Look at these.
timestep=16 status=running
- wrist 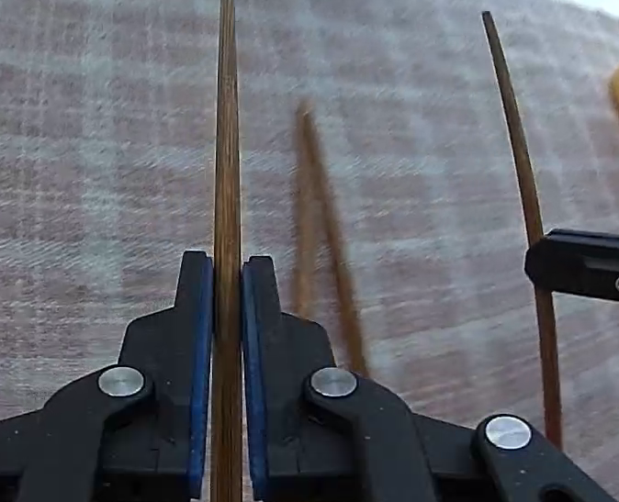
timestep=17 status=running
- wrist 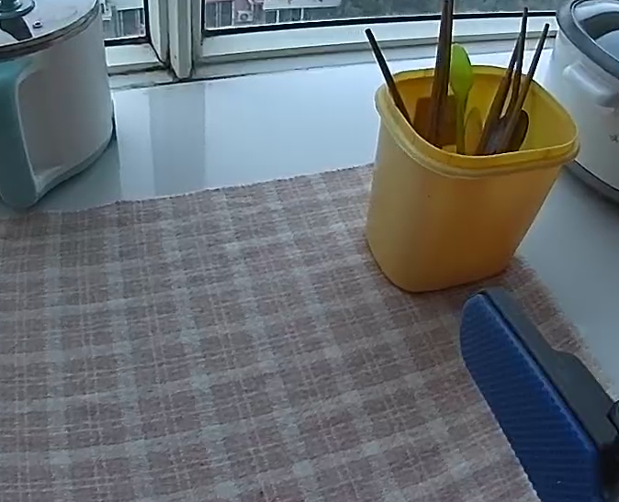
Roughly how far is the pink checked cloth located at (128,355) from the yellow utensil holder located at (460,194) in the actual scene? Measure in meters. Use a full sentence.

A string stretched from the pink checked cloth located at (128,355) to the yellow utensil holder located at (460,194) would measure 0.246 m.

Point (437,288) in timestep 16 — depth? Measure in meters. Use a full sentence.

Point (437,288) in timestep 16 sits 0.232 m from the camera.

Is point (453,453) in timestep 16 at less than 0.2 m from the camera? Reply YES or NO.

YES

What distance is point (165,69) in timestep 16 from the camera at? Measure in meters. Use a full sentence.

From where the picture was taken, point (165,69) in timestep 16 is about 0.212 m away.

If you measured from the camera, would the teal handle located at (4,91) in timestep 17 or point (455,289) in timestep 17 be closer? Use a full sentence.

Of the two, the teal handle located at (4,91) in timestep 17 and point (455,289) in timestep 17, the one nearest the camera is the teal handle located at (4,91) in timestep 17.

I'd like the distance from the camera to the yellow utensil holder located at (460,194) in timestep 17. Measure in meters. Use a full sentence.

Relative to the camera, the yellow utensil holder located at (460,194) in timestep 17 sits at a depth of 0.359 m.

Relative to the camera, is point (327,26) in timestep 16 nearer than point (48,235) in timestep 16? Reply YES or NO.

NO

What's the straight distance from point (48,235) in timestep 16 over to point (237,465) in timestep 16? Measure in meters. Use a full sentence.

The distance separating point (48,235) in timestep 16 and point (237,465) in timestep 16 is roughly 0.100 m.

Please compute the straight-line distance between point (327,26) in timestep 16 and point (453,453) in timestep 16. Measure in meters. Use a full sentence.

The actual distance between point (327,26) in timestep 16 and point (453,453) in timestep 16 is close to 0.229 m.

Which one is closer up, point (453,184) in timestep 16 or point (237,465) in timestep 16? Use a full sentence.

In the depth comparison of point (453,184) in timestep 16 and point (237,465) in timestep 16, the closer one is point (237,465) in timestep 16.

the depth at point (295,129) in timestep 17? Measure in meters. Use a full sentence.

The estimated depth of point (295,129) in timestep 17 from the camera is 0.582 m.

